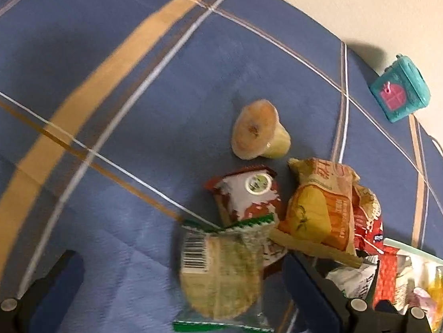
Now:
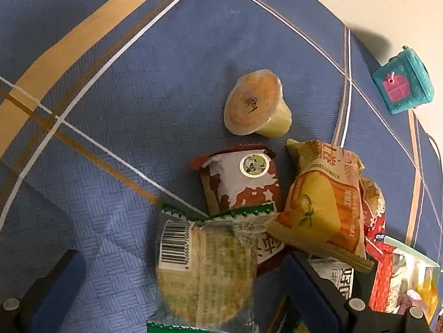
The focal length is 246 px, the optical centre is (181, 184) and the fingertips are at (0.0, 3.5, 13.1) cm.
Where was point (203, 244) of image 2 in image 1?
[217, 250]
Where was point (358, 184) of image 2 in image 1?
[351, 193]
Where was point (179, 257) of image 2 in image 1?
[198, 263]
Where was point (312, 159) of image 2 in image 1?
[308, 175]
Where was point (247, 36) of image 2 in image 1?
[250, 66]
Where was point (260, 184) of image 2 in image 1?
[264, 199]
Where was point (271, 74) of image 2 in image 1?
[269, 103]
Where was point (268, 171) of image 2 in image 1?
[270, 188]
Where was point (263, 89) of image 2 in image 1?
[263, 118]
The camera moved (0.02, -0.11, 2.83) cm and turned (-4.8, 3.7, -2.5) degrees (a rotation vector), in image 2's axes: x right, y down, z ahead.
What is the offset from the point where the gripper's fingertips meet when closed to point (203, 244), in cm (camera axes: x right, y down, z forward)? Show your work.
In image 1: (217, 250)
Lens distortion: too large to triangulate
Depth ≈ 11.4 cm
Right of the camera = (x - centre x) · depth / focal length = (203 - 181) · 11.4 / 246 = 1.0 cm
Down from the camera = (y - centre y) · depth / focal length = (244 - 184) · 11.4 / 246 = 2.8 cm
From the fingertips = (right, down, depth) - fingertips = (1.0, 2.8, 11.4) - (0.0, 3.5, 13.1) = (1.0, -0.7, -1.7) cm
Would the fingertips close on that exact spot? maybe
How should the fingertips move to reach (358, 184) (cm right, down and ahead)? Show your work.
In image 1: (351, 193)
Lens distortion: too large to triangulate
Depth ≈ 12.2 cm
Right of the camera ≈ 10.8 cm
Down from the camera ≈ 0.0 cm
From the fingertips = (right, down, depth) - fingertips = (10.8, 0.0, 12.2) - (0.0, 3.5, 13.1) = (10.8, -3.5, -0.9) cm
Would the fingertips close on that exact spot? no
